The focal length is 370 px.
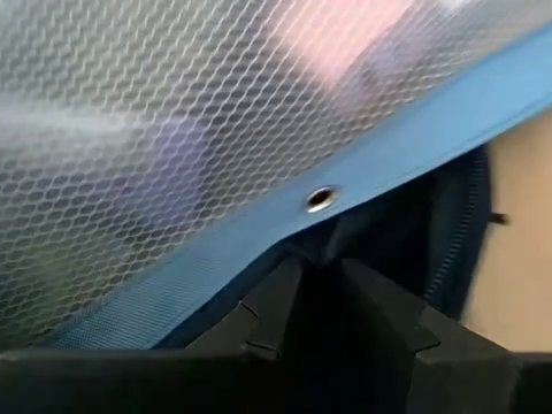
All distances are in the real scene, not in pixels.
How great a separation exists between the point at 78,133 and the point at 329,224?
7.4cm

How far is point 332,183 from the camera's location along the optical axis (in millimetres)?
105

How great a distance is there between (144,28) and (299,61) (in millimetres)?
42

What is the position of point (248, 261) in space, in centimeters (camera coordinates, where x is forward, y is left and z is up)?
(10.5, 0.7, -1.5)

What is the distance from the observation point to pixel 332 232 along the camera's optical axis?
10.9cm

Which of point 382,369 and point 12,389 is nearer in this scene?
point 12,389

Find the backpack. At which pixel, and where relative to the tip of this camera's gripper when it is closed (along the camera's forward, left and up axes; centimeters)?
[400, 248], offset (0.6, -2.5, 0.7)

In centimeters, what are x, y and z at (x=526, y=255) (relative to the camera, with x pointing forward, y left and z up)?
(13.3, -9.2, -1.8)

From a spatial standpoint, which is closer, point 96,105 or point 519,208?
point 96,105

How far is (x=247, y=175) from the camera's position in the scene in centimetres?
11.0

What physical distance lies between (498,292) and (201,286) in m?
0.105

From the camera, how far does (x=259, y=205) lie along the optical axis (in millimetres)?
109

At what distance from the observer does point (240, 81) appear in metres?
0.103

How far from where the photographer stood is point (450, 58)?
4.21 inches

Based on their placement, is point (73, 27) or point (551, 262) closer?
point (73, 27)

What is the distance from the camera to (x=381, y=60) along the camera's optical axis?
0.105 meters

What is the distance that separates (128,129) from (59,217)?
32 millimetres

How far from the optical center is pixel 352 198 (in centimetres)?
10.4
